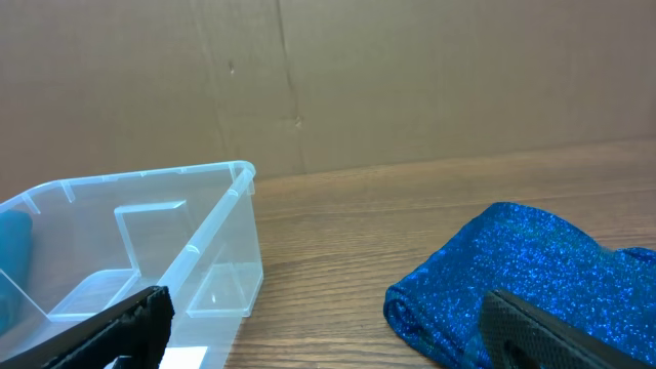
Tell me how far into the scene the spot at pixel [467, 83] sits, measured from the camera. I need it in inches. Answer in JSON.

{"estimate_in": 22.6}

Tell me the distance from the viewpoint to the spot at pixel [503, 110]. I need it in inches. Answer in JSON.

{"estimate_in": 23.2}

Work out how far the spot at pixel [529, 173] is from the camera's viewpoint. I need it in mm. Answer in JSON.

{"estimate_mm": 521}

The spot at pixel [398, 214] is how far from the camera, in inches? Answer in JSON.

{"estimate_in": 18.6}

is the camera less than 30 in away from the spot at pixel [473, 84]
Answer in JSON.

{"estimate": true}

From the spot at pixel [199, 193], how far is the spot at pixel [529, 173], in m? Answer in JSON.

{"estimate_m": 0.487}

